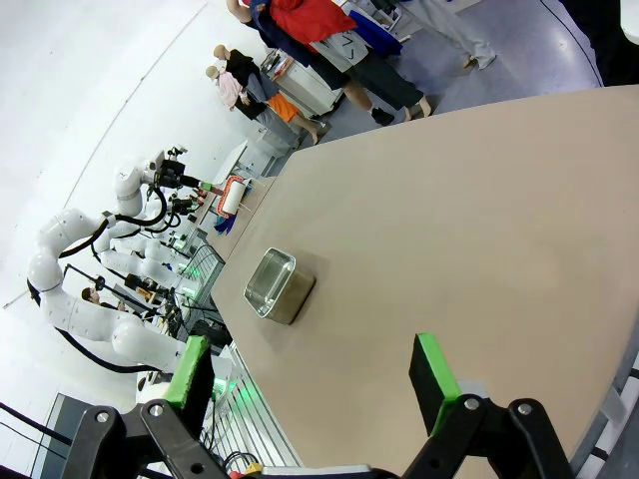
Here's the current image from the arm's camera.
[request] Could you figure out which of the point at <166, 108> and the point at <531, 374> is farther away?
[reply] the point at <166, 108>
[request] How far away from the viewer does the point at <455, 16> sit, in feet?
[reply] approx. 6.4 feet
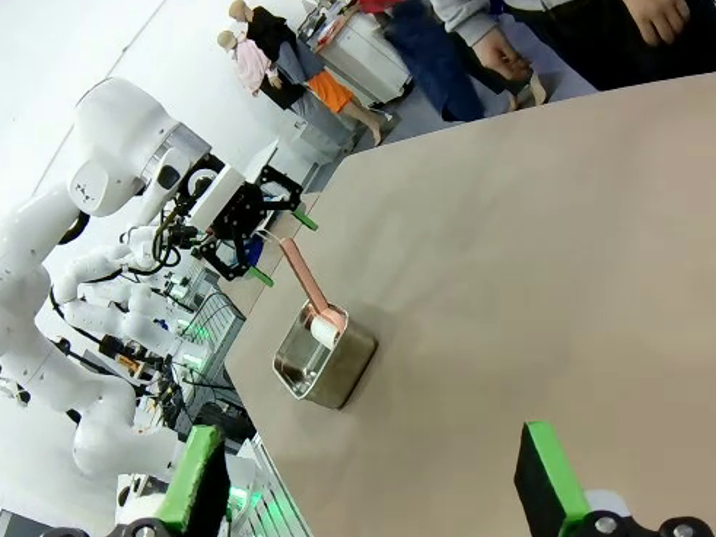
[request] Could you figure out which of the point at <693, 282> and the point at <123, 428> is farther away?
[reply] the point at <123, 428>
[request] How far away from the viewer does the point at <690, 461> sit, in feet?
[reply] approx. 0.9 feet
